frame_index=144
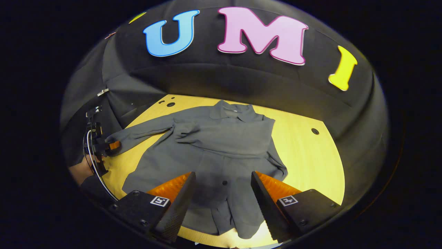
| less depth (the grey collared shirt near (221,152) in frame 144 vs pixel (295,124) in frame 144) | the grey collared shirt near (221,152) in frame 144 |
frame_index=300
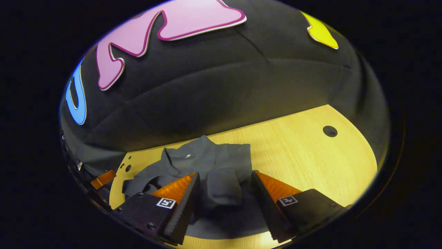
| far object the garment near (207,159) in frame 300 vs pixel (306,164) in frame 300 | the garment near (207,159) in frame 300 |
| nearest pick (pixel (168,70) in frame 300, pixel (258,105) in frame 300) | pixel (168,70) in frame 300 |
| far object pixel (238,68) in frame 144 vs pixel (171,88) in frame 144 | pixel (171,88) in frame 144 |
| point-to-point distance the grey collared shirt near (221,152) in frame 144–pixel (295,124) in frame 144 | 41.2 cm |
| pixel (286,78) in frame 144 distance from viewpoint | 39.2 cm |
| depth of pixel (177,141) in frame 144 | 36.8 cm |
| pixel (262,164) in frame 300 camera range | 23.0 cm |
